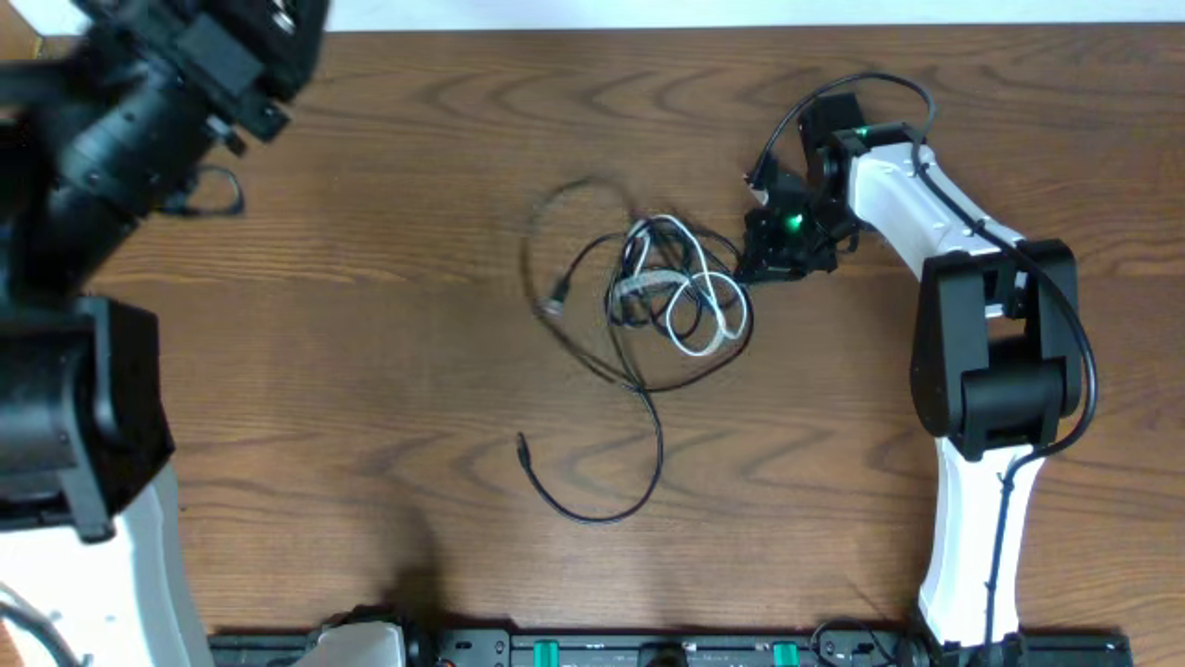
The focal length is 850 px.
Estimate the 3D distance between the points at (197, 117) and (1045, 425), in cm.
53.4
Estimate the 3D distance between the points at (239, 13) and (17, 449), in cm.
18.0
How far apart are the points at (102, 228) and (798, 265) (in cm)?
68.3
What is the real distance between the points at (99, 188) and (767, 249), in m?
0.659
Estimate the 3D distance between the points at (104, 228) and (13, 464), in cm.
9.1
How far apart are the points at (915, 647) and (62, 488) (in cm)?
63.8
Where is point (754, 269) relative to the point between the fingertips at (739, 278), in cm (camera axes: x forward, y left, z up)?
-9.6, 0.1, 0.3
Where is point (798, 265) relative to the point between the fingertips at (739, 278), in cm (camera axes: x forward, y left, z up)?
-9.3, -4.5, 0.7
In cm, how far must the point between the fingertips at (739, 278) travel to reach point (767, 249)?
10.8
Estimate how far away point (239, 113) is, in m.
0.310
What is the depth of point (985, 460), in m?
0.580
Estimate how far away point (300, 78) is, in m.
0.342
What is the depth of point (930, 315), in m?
0.561
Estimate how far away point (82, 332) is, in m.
0.303
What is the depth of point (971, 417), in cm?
55.8
